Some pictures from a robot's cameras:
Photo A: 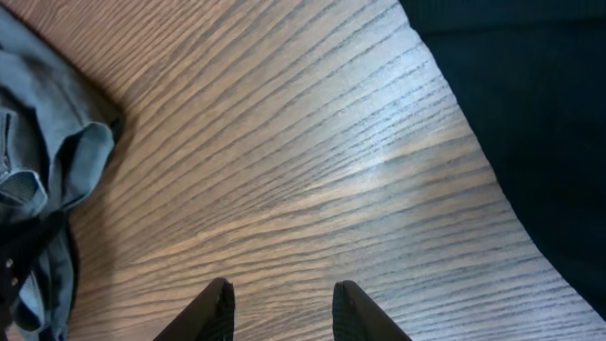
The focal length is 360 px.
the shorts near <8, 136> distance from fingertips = 24.2 centimetres
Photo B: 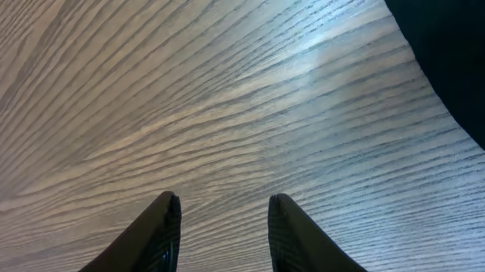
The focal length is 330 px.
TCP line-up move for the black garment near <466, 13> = 10.5 centimetres to the right, 4.4 centimetres up
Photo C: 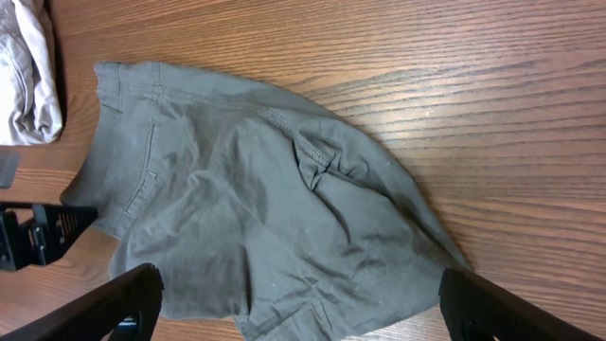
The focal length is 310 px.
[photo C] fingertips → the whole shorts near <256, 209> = 25.9 centimetres
